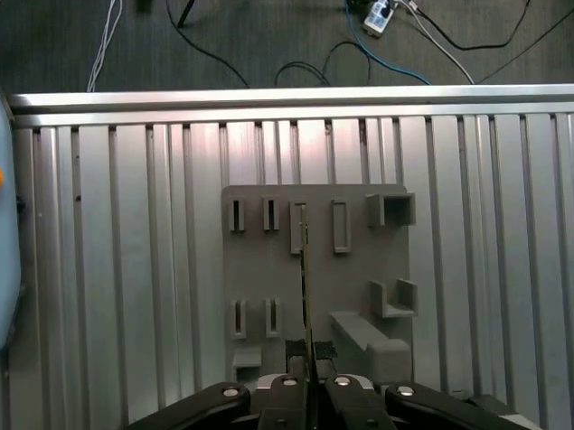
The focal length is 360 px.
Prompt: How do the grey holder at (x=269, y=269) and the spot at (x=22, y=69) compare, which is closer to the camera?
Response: grey holder at (x=269, y=269)

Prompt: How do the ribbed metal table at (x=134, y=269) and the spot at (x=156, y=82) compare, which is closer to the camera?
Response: ribbed metal table at (x=134, y=269)

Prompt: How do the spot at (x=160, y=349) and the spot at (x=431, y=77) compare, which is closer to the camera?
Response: spot at (x=160, y=349)

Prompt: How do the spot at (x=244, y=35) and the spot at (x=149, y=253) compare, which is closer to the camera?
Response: spot at (x=149, y=253)

